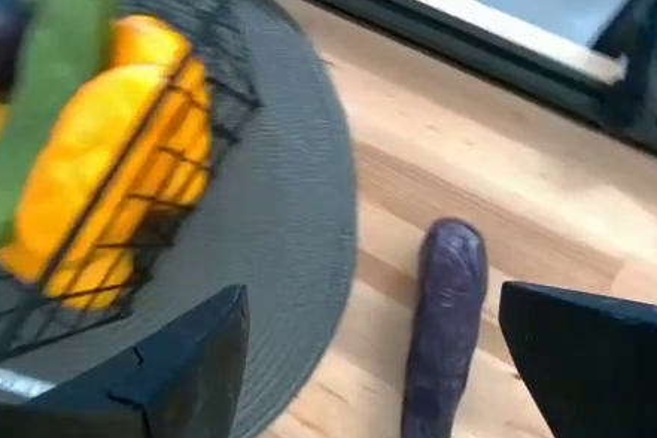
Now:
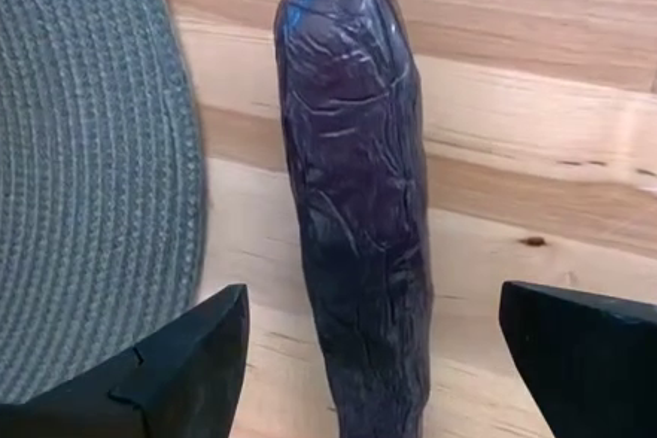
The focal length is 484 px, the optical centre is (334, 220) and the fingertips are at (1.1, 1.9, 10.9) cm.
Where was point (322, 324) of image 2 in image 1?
[408, 388]
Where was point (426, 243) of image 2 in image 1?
[474, 367]
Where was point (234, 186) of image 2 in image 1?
[366, 299]
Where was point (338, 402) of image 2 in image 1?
[404, 434]
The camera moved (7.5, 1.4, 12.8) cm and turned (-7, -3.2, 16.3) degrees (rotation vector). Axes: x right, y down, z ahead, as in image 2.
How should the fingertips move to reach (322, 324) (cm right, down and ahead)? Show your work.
In image 1: (408, 388)
Lens distortion: small
With the camera's turn undone = (408, 388) rotated by (7, 3.2, -16.3) degrees = (468, 296)
Shift in x = 468 − 322 = 146 px
Pixels from centre = 468 − 334 = 134 px
Depth = (focal length × move right − pixels from centre × move ahead) / shift = (484 × 7.5 − 134 × 12.8) / 146 = (3630 − 1715.2) / 146 = 1914.8 / 146 = 13.1 cm
Right of the camera = (x − centre x) × depth / focal length = (322 − 334) × 13.1 / 484 = -0.3 cm
Down from the camera = (y − centre y) × depth / focal length = (324 − 220) × 13.1 / 484 = 2.8 cm
Offset = (right, down, depth) − fingertips = (-0.3, 2.8, 13.1) − (1.1, 1.9, 10.9) = (-1.4, 0.9, 2.2) cm
Is that point where the fingertips would close? no
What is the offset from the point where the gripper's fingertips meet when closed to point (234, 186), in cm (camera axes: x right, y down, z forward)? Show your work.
In image 1: (366, 299)
Lens distortion: small
With the camera's turn undone = (366, 299) rotated by (7, 3.2, -16.3) degrees = (405, 224)
Shift in x = 405 − 234 = 171 px
Pixels from centre = 405 − 334 = 71 px
Depth = (focal length × move right − pixels from centre × move ahead) / shift = (484 × 7.5 − 71 × 12.8) / 171 = (3630 − 908.8) / 171 = 2721.2 / 171 = 15.9 cm
Right of the camera = (x − centre x) × depth / focal length = (234 − 334) × 15.9 / 484 = -3.3 cm
Down from the camera = (y − centre y) × depth / focal length = (186 − 220) × 15.9 / 484 = -1.1 cm
Offset = (right, down, depth) − fingertips = (-3.3, -1.1, 15.9) − (1.1, 1.9, 10.9) = (-4.4, -3.0, 5.0) cm
Is that point where the fingertips would close? no
